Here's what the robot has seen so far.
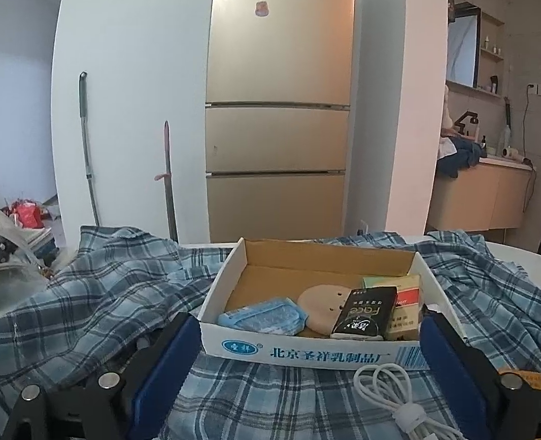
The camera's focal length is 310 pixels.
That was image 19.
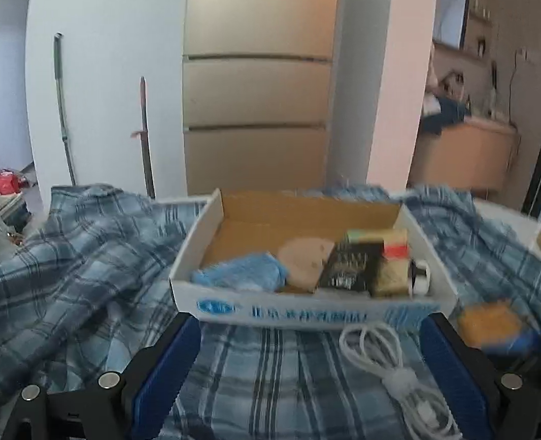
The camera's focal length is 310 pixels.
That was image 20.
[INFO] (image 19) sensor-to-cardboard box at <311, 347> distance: 23.9cm
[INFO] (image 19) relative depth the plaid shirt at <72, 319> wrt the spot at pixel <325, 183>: -90.0cm
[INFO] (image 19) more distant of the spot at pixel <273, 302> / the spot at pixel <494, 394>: the spot at pixel <273, 302>
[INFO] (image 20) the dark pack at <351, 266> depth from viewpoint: 24.8cm
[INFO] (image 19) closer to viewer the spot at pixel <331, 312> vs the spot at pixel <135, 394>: the spot at pixel <135, 394>
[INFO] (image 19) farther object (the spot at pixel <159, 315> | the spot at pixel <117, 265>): the spot at pixel <117, 265>
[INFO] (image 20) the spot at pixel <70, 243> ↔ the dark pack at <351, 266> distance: 30.4cm
